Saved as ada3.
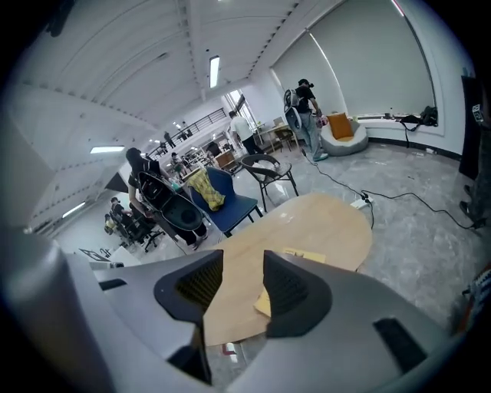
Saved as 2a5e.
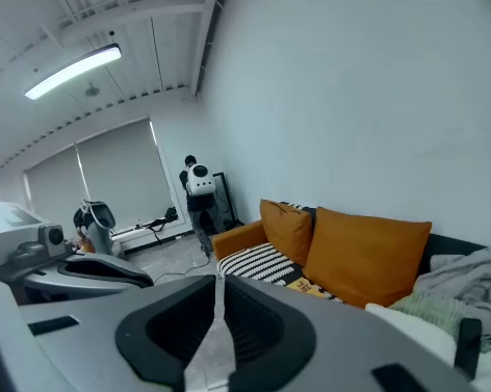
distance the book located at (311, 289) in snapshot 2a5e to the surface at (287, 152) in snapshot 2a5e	0.86 m
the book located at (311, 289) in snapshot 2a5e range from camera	0.67 m
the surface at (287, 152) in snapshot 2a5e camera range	1.10 m
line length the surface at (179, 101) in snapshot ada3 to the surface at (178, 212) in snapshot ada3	3.55 m
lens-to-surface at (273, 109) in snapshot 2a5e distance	1.08 m
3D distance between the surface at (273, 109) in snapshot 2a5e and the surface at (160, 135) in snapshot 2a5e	2.25 m
